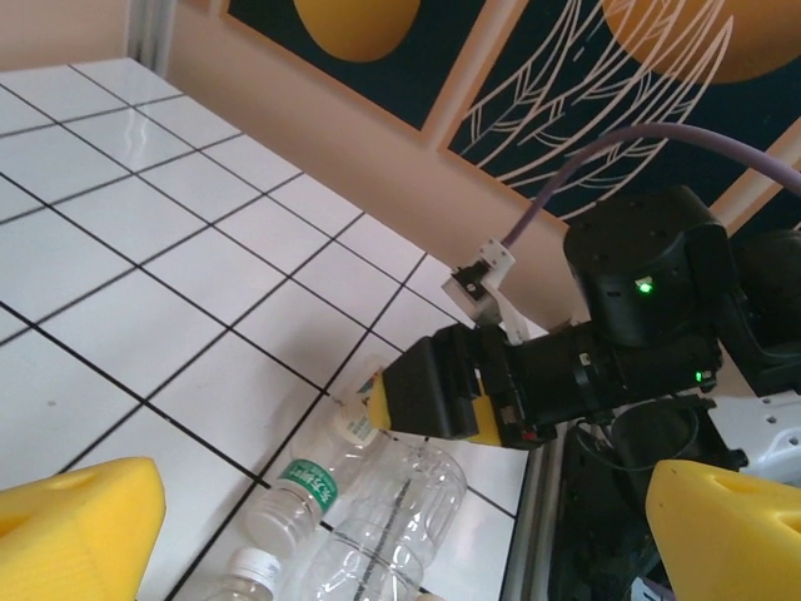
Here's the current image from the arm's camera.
Operator: To avoid the bottle at [252, 570], does the gripper go right or left?
Robot: right
Operator: Tell me: which way should the gripper move sideways to avoid the green label at [304, 472], left or right?
Robot: right
Operator: in the picture, is the green label at [304, 472] down or up relative to the bottle at [252, 570]?
Robot: up
